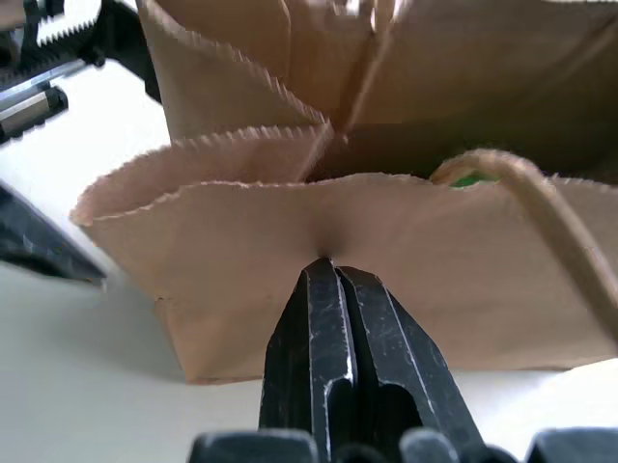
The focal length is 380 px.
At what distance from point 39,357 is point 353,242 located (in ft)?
0.49

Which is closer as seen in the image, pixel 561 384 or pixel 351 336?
pixel 351 336

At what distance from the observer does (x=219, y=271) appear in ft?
0.32

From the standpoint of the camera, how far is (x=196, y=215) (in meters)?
0.08

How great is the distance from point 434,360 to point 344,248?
3.9 centimetres

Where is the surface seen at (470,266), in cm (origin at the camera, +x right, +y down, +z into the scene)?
(4.4, 0.9, 9.9)

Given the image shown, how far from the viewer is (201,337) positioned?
12.5 centimetres

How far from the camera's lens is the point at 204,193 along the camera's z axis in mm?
76

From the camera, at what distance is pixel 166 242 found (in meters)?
0.09

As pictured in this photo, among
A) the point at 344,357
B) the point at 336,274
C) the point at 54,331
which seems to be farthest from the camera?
the point at 54,331

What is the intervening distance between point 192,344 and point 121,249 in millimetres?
56

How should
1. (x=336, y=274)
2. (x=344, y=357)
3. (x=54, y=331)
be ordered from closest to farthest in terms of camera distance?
(x=344, y=357) < (x=336, y=274) < (x=54, y=331)

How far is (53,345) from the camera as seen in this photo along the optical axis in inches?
6.37

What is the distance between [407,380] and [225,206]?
1.88 inches

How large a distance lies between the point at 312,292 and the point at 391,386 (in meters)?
0.02

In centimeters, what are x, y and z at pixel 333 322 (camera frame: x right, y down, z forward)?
(0.5, 1.5, 6.5)

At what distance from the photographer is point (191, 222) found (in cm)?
8.1

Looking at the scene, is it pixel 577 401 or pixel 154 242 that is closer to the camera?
pixel 154 242

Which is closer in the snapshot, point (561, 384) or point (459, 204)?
point (459, 204)

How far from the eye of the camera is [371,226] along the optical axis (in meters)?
0.09

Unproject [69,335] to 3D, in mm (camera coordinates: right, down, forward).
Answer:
(-101, 44, 164)

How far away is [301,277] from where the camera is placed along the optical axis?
80 mm

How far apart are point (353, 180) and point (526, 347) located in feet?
0.39
